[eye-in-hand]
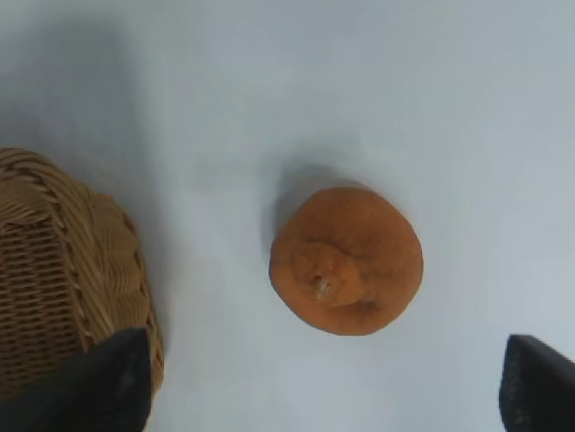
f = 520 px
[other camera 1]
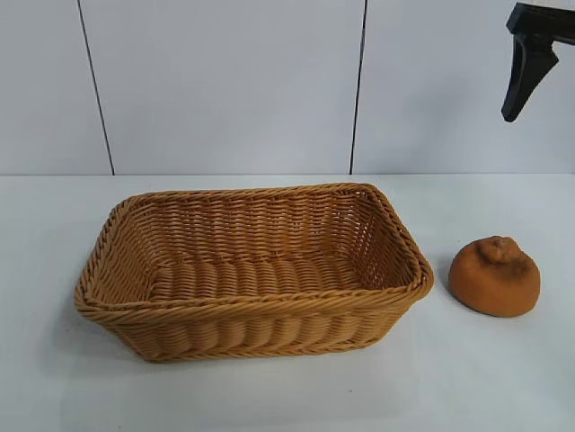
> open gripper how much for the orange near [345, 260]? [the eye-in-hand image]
8.0 cm
